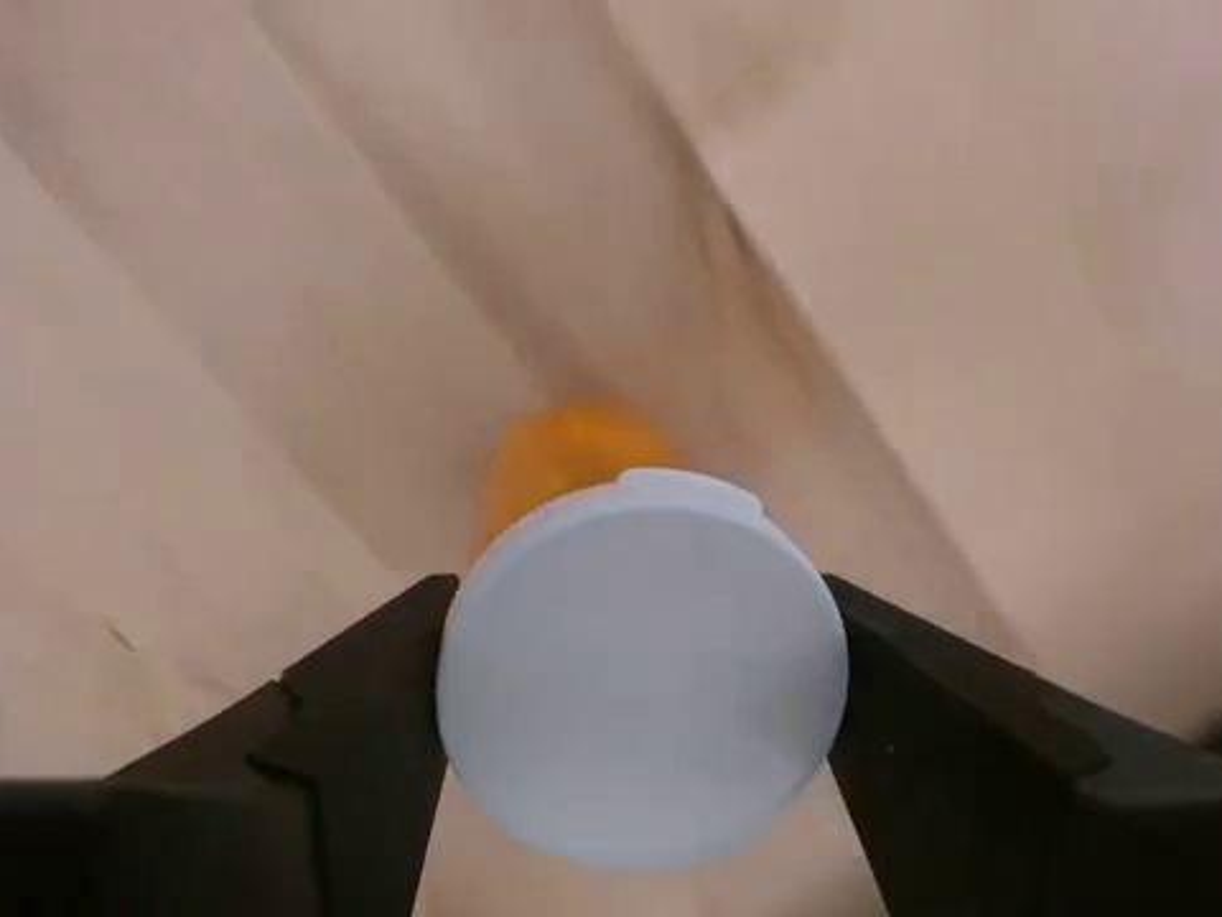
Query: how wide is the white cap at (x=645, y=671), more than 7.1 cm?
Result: no
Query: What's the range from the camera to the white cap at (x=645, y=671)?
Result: 82 mm
